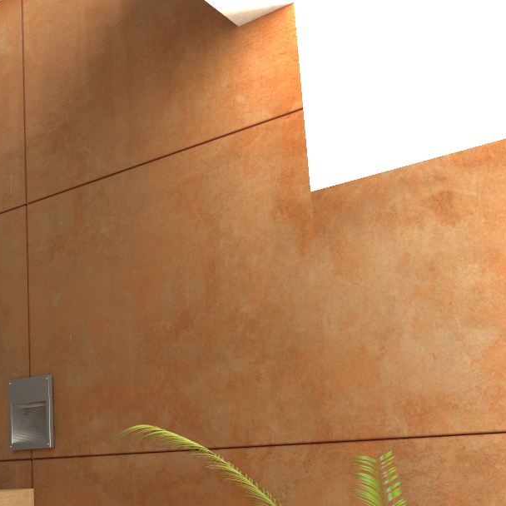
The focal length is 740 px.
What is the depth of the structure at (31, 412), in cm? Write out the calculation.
Opposite edges: (30, 377), (31, 449)
Physical span ≈ 26.7 cm
Apparent span = sqrt((31 - 30)^2 + (449 - 377)^2) = 72 px
Depth = focal length * physical span / apparent span = 740 * 26.7 / 72 = 274.4 cm
